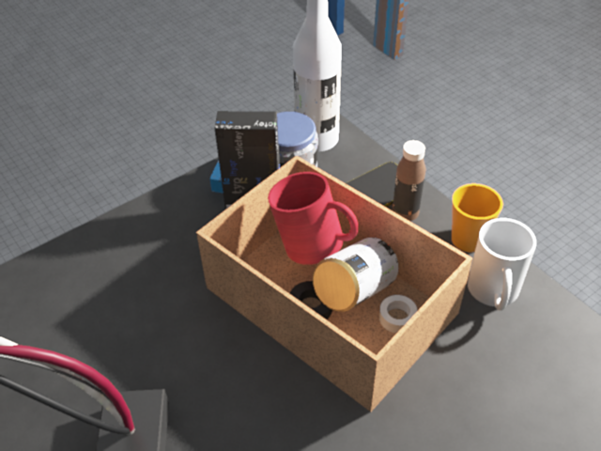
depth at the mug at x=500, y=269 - 93.5 centimetres
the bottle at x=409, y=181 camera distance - 104.3 centimetres
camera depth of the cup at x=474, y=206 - 106.3 centimetres
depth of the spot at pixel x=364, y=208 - 98.6 centimetres
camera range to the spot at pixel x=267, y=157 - 101.3 centimetres
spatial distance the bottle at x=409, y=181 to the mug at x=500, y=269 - 19.3 centimetres
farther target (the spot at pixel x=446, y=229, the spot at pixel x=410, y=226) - the spot at pixel x=446, y=229
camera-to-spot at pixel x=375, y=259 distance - 94.3 centimetres
